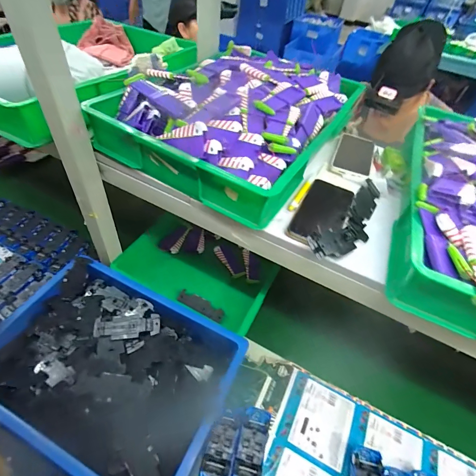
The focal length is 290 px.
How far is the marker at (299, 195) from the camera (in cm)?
51.2
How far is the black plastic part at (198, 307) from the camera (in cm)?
72.5
